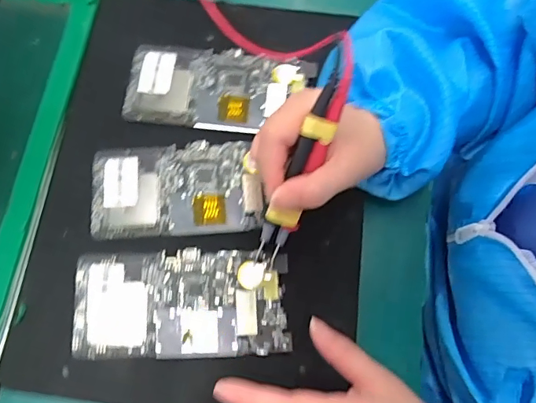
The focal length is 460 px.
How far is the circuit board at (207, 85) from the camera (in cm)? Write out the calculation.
Opposite edges: (133, 55), (316, 75)
True size ≈ 15.5 cm
Size in the image = √((316 - 133)² + (75 - 55)²) = 184 px
Depth = focal length × true size / size in the image = 460 × 15.5 / 184 = 38.8 cm
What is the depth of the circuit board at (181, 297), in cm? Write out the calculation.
Opposite edges: (73, 316), (286, 313)
True size ≈ 15.6 cm
Size in the image = √((286 - 73)² + (316 - 313)²) = 213 px
Depth = focal length × true size / size in the image = 460 × 15.6 / 213 = 33.7 cm
